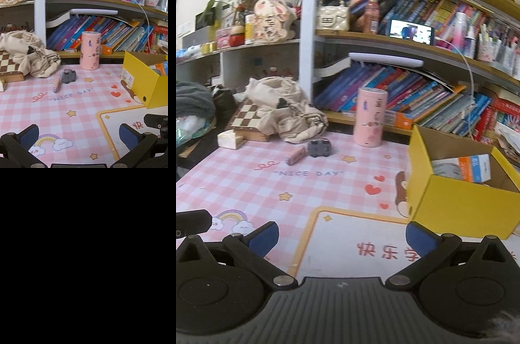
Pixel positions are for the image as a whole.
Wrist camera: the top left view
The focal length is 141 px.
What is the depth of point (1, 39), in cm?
45.6
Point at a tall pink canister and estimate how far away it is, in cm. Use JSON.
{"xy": [90, 50], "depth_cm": 56.9}
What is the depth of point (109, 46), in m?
0.700
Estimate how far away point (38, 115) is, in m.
0.368
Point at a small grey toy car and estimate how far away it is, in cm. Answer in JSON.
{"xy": [68, 76], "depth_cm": 50.1}
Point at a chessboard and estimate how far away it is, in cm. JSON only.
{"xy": [3, 64], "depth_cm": 48.4}
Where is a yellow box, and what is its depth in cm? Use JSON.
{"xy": [157, 82], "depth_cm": 35.6}
